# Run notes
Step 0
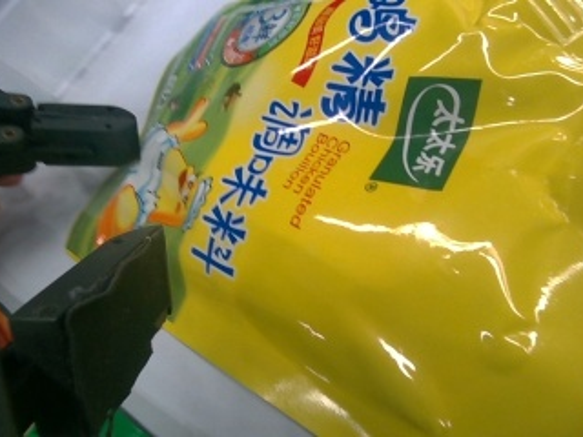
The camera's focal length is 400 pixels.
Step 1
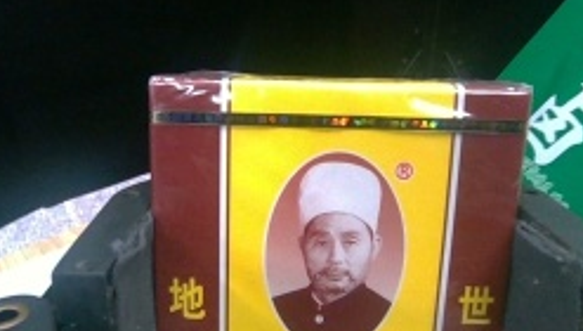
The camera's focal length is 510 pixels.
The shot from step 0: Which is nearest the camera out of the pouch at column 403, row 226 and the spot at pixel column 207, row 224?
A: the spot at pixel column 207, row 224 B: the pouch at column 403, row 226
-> B
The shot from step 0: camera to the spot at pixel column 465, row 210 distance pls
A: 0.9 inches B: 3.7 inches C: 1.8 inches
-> B
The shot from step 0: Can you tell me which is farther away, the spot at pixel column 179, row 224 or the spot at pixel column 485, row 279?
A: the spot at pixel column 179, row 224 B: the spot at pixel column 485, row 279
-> A
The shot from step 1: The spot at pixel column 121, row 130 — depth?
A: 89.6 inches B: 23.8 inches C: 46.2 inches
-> C
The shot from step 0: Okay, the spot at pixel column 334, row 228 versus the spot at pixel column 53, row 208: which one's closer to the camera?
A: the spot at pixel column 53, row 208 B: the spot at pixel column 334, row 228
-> B
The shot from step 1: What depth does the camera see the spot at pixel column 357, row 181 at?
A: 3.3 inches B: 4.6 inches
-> A
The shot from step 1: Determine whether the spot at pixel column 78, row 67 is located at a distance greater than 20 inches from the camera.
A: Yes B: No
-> A
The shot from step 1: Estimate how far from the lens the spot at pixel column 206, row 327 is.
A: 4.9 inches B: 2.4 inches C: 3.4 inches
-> C
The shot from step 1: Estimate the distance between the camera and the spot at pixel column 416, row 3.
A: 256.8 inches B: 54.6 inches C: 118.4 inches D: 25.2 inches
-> B
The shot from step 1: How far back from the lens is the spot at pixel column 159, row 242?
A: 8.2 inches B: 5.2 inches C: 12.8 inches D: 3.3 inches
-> D
